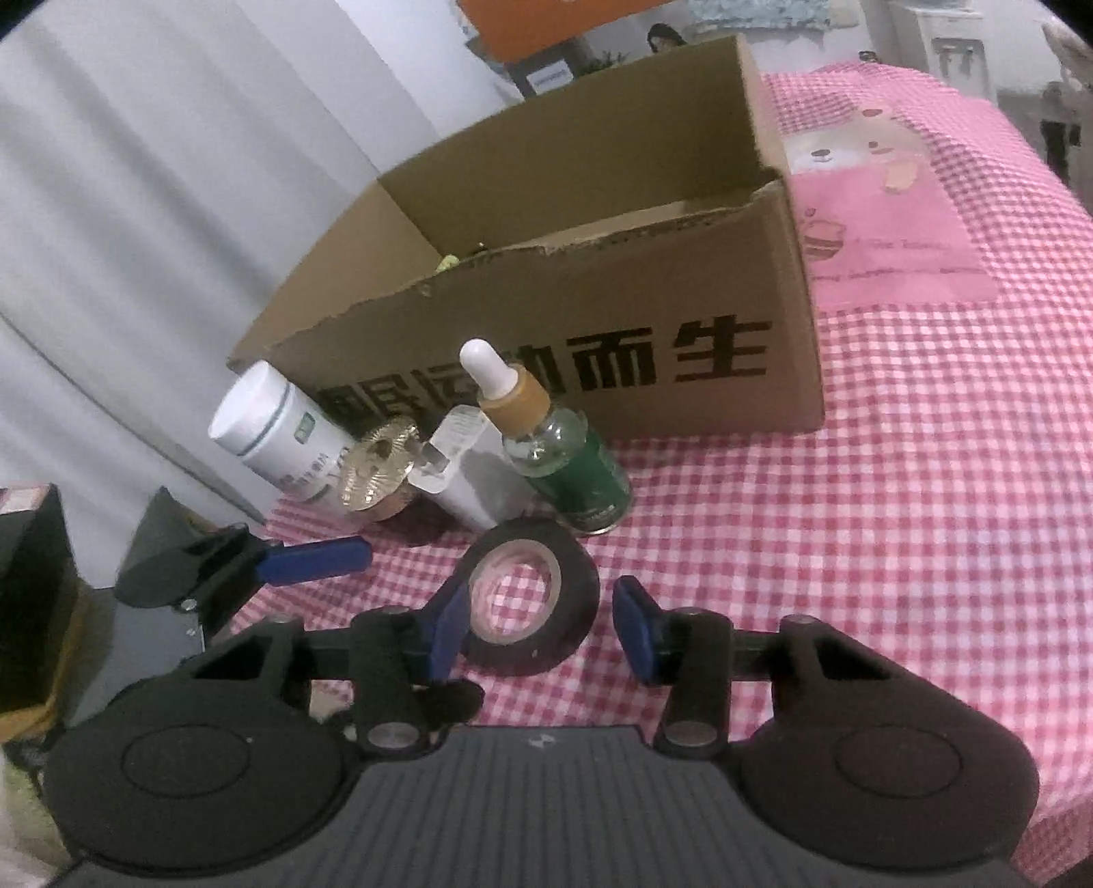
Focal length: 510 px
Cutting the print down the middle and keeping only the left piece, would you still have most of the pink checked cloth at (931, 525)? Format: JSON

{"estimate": "no"}

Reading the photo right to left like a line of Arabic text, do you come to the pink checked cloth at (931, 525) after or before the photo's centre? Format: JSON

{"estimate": "before"}

